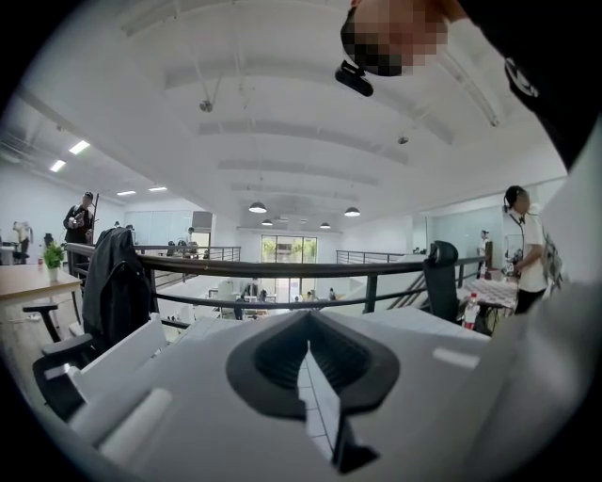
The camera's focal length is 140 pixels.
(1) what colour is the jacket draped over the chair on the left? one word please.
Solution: black
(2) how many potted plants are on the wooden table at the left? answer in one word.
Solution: one
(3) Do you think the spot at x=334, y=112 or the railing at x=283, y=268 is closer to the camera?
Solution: the railing at x=283, y=268
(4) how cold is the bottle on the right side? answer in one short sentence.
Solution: i can't tell how cold the bottle is from a photo.
